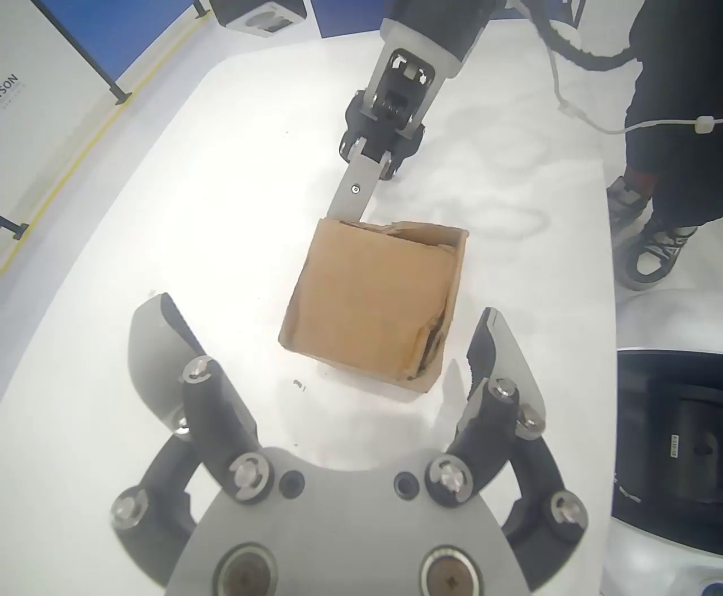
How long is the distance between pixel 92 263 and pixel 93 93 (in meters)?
3.121

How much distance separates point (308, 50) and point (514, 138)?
37.5 cm

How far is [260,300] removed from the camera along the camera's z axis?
0.825ft

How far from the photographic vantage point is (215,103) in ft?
1.387

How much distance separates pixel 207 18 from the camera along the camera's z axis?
267.4cm

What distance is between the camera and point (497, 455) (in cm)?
6.5

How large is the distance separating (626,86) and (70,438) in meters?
2.064

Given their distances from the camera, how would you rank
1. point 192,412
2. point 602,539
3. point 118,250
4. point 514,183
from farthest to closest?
point 118,250 > point 514,183 > point 602,539 > point 192,412

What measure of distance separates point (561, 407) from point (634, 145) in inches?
32.84

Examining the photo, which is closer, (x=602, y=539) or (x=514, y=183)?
(x=602, y=539)

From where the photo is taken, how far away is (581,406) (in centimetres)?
16.0

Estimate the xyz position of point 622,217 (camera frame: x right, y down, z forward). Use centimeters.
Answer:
(86.9, -25.9, 80.4)

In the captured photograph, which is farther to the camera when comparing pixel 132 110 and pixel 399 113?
pixel 132 110

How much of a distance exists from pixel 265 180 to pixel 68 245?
2.262 metres

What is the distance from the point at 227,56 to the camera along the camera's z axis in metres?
2.080

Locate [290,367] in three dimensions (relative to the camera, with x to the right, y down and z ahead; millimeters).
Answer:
(-49, 56, 219)

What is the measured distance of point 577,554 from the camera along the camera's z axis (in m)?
0.133

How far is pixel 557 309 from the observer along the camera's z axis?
18.6cm

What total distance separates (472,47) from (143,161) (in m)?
0.482

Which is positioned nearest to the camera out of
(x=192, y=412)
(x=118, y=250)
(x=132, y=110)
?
(x=192, y=412)

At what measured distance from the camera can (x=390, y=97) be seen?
14.8 centimetres

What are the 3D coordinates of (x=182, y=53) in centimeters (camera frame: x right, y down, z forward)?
(-163.6, -236.8, 241.7)

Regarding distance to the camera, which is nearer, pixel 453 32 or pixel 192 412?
pixel 192 412
